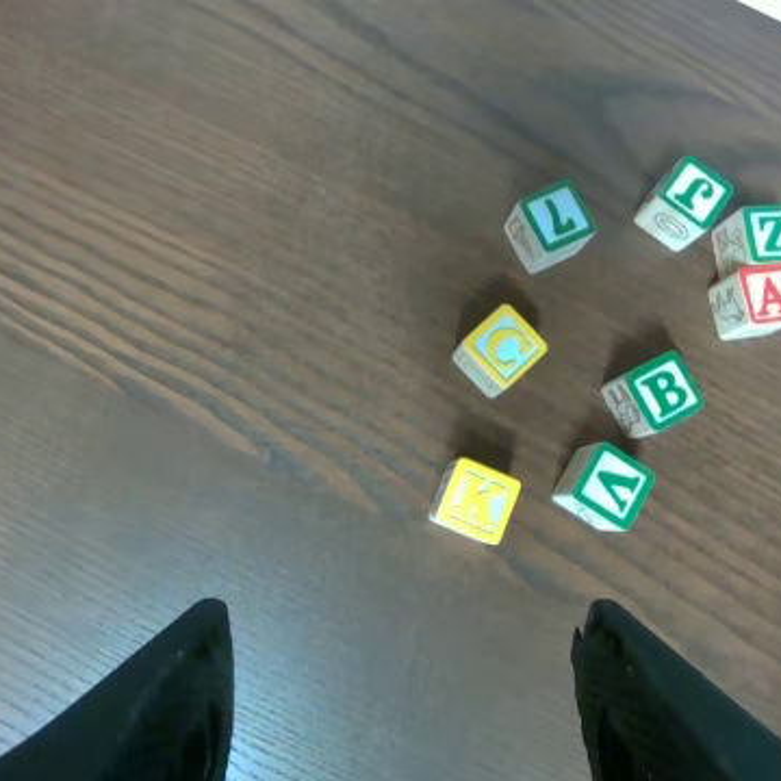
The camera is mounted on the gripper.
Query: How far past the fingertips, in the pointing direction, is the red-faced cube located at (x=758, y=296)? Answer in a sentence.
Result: The forward offset of the red-faced cube located at (x=758, y=296) from the gripper's fingertips along the gripper's pointing direction is 10.0 inches.
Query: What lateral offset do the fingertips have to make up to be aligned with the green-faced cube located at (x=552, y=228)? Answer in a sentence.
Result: The TCP must translate sideways to align with the green-faced cube located at (x=552, y=228), by 2.8 inches right.
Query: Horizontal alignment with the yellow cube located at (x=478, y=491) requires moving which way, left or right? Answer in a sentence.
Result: Relative to the gripper, the yellow cube located at (x=478, y=491) is on the right.
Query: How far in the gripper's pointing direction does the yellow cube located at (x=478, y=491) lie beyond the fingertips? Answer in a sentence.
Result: The fingertips would come level with the yellow cube located at (x=478, y=491) after a forward move of 7.4 inches.
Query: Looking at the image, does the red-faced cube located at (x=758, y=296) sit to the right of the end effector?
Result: Yes
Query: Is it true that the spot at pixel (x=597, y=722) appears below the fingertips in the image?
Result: Yes.
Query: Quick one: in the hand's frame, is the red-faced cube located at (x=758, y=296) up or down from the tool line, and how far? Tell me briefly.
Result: The gripper should go 1.4 inches down.
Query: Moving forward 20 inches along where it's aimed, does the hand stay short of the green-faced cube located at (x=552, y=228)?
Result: No
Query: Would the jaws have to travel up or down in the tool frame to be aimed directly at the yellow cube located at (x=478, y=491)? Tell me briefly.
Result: Go down.
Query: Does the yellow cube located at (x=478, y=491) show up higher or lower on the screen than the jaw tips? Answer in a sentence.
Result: The yellow cube located at (x=478, y=491) is higher in the frame.
